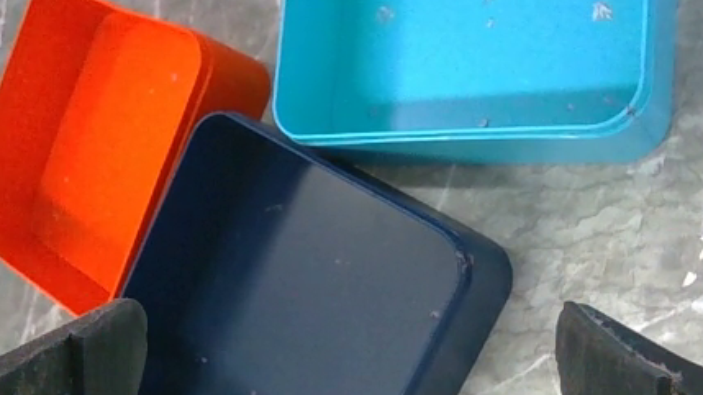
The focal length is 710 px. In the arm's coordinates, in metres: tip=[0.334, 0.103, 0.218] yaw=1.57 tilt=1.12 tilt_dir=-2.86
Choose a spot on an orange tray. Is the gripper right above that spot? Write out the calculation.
Orange tray: at (115, 79)
Spot straight below the gripper: (591, 336)
Gap right in the image ≈ -0.328 m
Gap up in the image ≈ 0.187 m
Image right, in the arm's axes = (cos(yaw), sin(yaw)) = (cos(1.57), sin(1.57)) = (0.001, 1.000)
Image up, in the arm's axes = (-sin(yaw), cos(yaw)) = (-1.000, 0.001)
Move = gap right × image right + gap up × image up = -0.328 × (0.001, 1.000) + 0.187 × (-1.000, 0.001) = (-0.187, -0.328) m
Target = tip + move = (0.334, 0.103) + (-0.187, -0.328) = (0.147, -0.225) m
Distance to move = √((-0.187)² + (-0.328)²) = 0.378 m
Lined up (within 0.02 m)? 0.378 ≥ 0.02, so no
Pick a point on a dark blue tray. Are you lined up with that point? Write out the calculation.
Dark blue tray: at (322, 295)
Spot straight below the gripper: (591, 336)
Gap right in the image ≈ -0.148 m
Gap up in the image ≈ 0.024 m
Image right, in the arm's axes = (cos(yaw), sin(yaw)) = (cos(1.57), sin(1.57)) = (0.001, 1.000)
Image up, in the arm's axes = (-sin(yaw), cos(yaw)) = (-1.000, 0.001)
Move = gap right × image right + gap up × image up = -0.148 × (0.001, 1.000) + 0.024 × (-1.000, 0.001) = (-0.024, -0.148) m
Target = tip + move = (0.334, 0.103) + (-0.024, -0.148) = (0.310, -0.045) m
Distance to move = √((-0.024)² + (-0.148)²) = 0.150 m
Lined up (within 0.02 m)? 0.150 ≥ 0.02, so no
